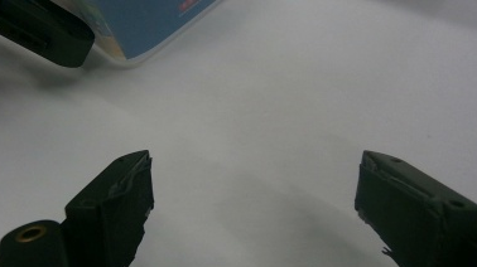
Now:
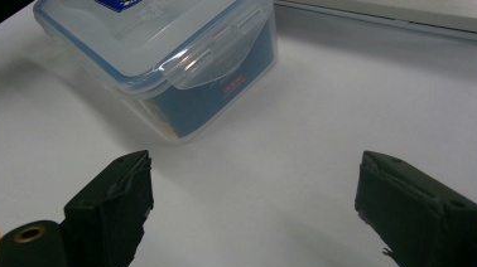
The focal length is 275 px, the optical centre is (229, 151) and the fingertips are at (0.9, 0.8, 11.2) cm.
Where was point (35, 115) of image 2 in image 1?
out of view
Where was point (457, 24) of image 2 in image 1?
out of view
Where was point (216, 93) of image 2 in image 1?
[171, 8]
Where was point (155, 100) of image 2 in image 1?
[98, 3]
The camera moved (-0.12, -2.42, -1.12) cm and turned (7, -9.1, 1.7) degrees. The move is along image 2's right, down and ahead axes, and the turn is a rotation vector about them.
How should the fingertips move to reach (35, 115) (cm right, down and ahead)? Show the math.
Match in image 1: out of view, so can't triangulate
Depth by eye ~ 25.7 cm
Right of the camera ~ -18.3 cm
Down from the camera ~ -3.5 cm
Offset = (right, down, depth) - fingertips = (-18.3, -3.5, 25.7) - (0.9, 0.8, 11.2) = (-19.2, -4.3, 14.5) cm
If I closed now, would that point be between the fingertips? no
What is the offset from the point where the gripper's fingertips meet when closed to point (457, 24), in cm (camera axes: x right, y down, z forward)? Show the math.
Match in image 1: out of view, so can't triangulate
Depth by eye ~ 18.0 cm
Right of the camera ~ 15.1 cm
Down from the camera ~ -8.4 cm
Offset = (right, down, depth) - fingertips = (15.1, -8.4, 18.0) - (0.9, 0.8, 11.2) = (14.2, -9.2, 6.8) cm
If I closed now, would that point be between the fingertips? no
